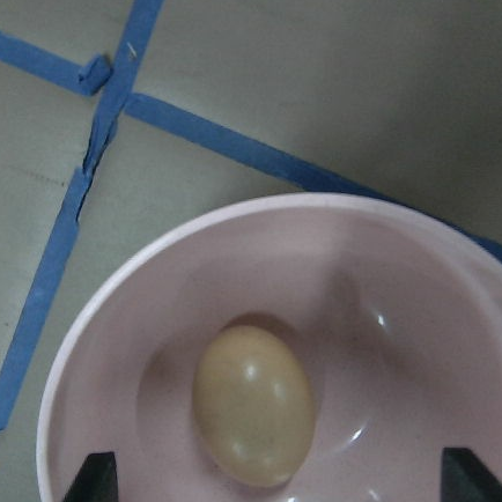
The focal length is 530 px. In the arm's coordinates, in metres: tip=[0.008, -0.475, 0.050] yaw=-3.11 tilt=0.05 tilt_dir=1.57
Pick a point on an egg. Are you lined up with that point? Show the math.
Egg: at (251, 392)
Where the gripper would land: (270, 432)
Error right in the image ≈ -0.007 m
Error up in the image ≈ 0.013 m
Image right, in the arm's axes = (cos(yaw), sin(yaw)) = (cos(-3.11), sin(-3.11)) = (-1.000, -0.032)
Image up, in the arm's axes = (-sin(yaw), cos(yaw)) = (0.032, -1.000)
Move = error right × image right + error up × image up = -0.007 × (-1.000, -0.032) + 0.013 × (0.032, -1.000) = (0.007, -0.013) m
Goal = tip + move = (0.008, -0.475) + (0.007, -0.013) = (0.015, -0.488) m
Distance to move = √(0.007² + (-0.013)²) = 0.015 m
Lined up (within 0.02 m)? 0.015 < 0.02, so yes
